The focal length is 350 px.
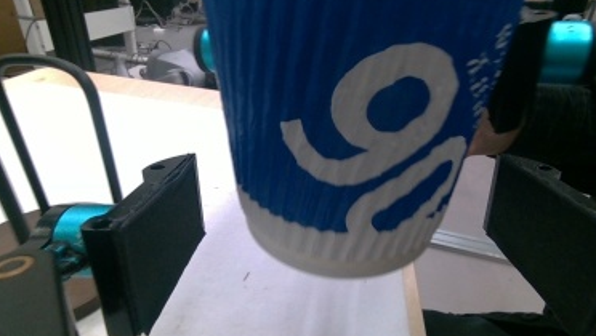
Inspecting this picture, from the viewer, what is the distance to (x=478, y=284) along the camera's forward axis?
43.04 inches

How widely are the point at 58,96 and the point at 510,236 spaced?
554 millimetres

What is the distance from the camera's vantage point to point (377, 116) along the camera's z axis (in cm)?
6.9

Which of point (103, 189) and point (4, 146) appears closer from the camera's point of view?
point (103, 189)

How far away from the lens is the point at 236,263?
257 millimetres

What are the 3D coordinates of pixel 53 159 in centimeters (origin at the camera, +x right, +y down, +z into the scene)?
(-24.0, -0.9, 35.0)

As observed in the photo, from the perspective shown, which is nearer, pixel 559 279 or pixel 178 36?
pixel 559 279

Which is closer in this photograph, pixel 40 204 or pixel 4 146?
pixel 40 204

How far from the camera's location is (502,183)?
92mm

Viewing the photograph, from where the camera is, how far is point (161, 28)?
3253 mm

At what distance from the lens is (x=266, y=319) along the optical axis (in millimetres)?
220

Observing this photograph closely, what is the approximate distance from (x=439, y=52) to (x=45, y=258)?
0.08 meters

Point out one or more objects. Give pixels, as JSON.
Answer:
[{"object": "cup", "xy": [358, 120]}]

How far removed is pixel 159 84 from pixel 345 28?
1.851 feet

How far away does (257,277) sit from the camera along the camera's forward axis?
0.25 m

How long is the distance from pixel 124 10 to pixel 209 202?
8.273 ft

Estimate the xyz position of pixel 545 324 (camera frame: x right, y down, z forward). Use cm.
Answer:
(23.6, 14.9, 31.9)

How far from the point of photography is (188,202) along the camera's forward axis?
0.09 m
